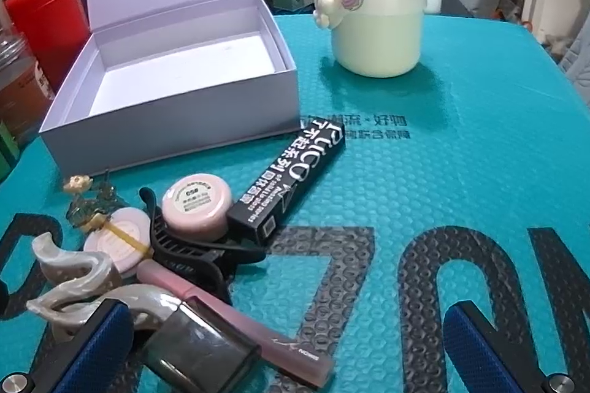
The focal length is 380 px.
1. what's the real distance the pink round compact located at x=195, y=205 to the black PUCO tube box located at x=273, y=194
51 mm
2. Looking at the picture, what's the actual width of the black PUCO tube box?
30 mm
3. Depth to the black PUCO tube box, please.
242 mm
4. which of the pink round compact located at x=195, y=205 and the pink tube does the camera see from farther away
the pink round compact
